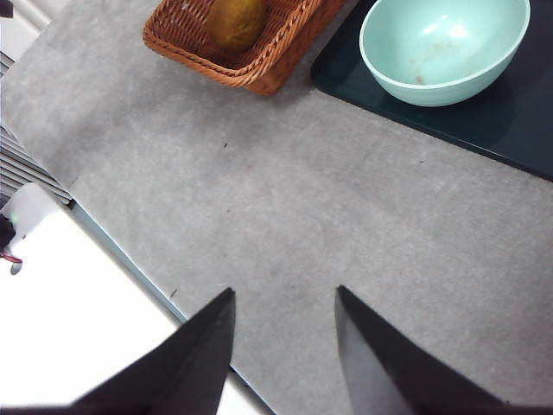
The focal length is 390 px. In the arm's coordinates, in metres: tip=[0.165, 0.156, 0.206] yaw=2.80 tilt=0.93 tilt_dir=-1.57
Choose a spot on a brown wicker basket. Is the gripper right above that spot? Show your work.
Brown wicker basket: pixel (175, 34)
Going straight down, the gripper lands at: (390, 363)
Gap right in the image: about -0.193 m
Gap up in the image: about 0.357 m
Image right, in the arm's axes = (cos(yaw), sin(yaw)) = (cos(2.80), sin(2.80)) = (-0.942, 0.335)
Image up, in the arm's axes = (-sin(yaw), cos(yaw)) = (-0.335, -0.942)
Move = gap right * image right + gap up * image up = -0.193 * (-0.942, 0.335) + 0.357 * (-0.335, -0.942) = (0.062, -0.401) m
Goal = tip + move = (0.165, 0.156) + (0.062, -0.401) = (0.227, -0.245) m
Distance to move = sqrt(0.062^2 + (-0.401)^2) = 0.406 m
Lined up (within 0.02 m)? 0.406 >= 0.02, so no
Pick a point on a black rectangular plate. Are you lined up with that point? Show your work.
Black rectangular plate: pixel (504, 124)
Going straight down, the gripper lands at: (390, 363)
Gap right in the image: about 0.108 m
Gap up in the image: about 0.168 m
Image right, in the arm's axes = (cos(yaw), sin(yaw)) = (cos(2.80), sin(2.80)) = (-0.942, 0.335)
Image up, in the arm's axes = (-sin(yaw), cos(yaw)) = (-0.335, -0.942)
Move = gap right * image right + gap up * image up = 0.108 * (-0.942, 0.335) + 0.168 * (-0.335, -0.942) = (-0.158, -0.122) m
Goal = tip + move = (0.165, 0.156) + (-0.158, -0.122) = (0.007, 0.034) m
Distance to move = sqrt((-0.158)^2 + (-0.122)^2) = 0.200 m
Lined up (within 0.02 m)? 0.200 >= 0.02, so no
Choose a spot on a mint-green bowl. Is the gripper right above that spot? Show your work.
Mint-green bowl: pixel (433, 52)
Going straight down, the gripper lands at: (390, 363)
Gap right in the image: about 0.071 m
Gap up in the image: about 0.255 m
Image right, in the arm's axes = (cos(yaw), sin(yaw)) = (cos(2.80), sin(2.80)) = (-0.942, 0.335)
Image up, in the arm's axes = (-sin(yaw), cos(yaw)) = (-0.335, -0.942)
Move = gap right * image right + gap up * image up = 0.071 * (-0.942, 0.335) + 0.255 * (-0.335, -0.942) = (-0.152, -0.216) m
Goal = tip + move = (0.165, 0.156) + (-0.152, -0.216) = (0.013, -0.060) m
Distance to move = sqrt((-0.152)^2 + (-0.216)^2) = 0.264 m
Lined up (within 0.02 m)? 0.264 >= 0.02, so no
